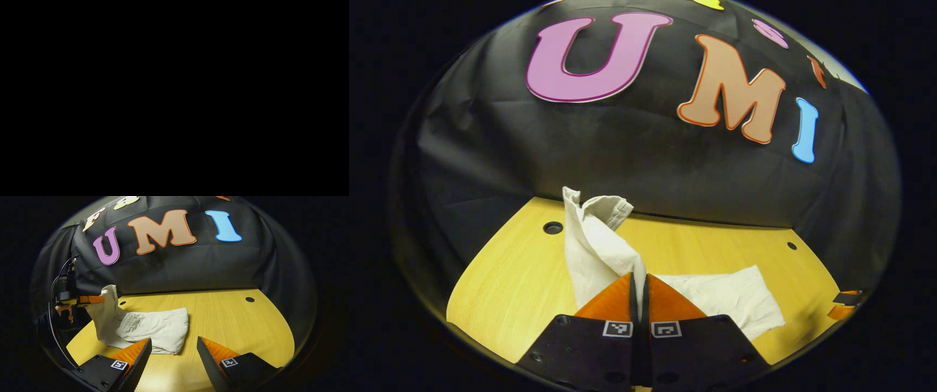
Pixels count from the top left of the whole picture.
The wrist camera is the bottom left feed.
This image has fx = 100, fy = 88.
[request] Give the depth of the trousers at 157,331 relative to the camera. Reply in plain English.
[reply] Looking through the camera, the trousers at 157,331 are about 31.8 cm away.
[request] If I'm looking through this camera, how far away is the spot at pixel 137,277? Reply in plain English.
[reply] The spot at pixel 137,277 lies at roughly 62.4 cm from the camera.
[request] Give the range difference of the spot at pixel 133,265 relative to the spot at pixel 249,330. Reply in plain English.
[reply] The spot at pixel 133,265 is farther from the camera than the spot at pixel 249,330 by 32.7 cm.
